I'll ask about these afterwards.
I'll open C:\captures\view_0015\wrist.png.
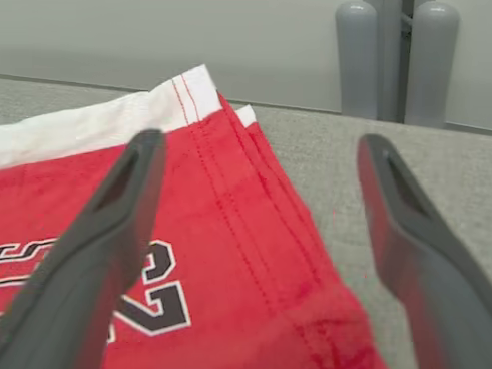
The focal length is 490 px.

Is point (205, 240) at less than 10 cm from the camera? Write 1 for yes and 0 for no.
0
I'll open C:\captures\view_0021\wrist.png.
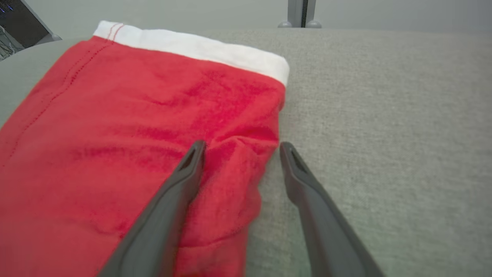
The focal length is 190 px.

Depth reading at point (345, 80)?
Around 14.7 cm
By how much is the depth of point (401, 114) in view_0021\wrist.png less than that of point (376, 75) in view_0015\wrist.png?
36.1 cm
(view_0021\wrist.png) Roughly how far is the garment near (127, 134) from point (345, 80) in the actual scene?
Around 15.7 cm
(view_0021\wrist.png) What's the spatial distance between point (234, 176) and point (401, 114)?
Around 11.8 cm
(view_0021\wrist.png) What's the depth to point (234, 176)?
Around 8.4 cm
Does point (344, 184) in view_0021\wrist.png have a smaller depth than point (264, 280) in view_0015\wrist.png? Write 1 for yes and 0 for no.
1
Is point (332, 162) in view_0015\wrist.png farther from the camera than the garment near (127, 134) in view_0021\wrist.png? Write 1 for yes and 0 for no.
1
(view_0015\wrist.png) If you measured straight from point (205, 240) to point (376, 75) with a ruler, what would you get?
Around 34.7 cm
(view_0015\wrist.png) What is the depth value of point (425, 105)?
Around 49.0 cm
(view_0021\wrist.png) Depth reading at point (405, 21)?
Around 39.9 cm
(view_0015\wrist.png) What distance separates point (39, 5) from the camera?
Around 58.4 cm
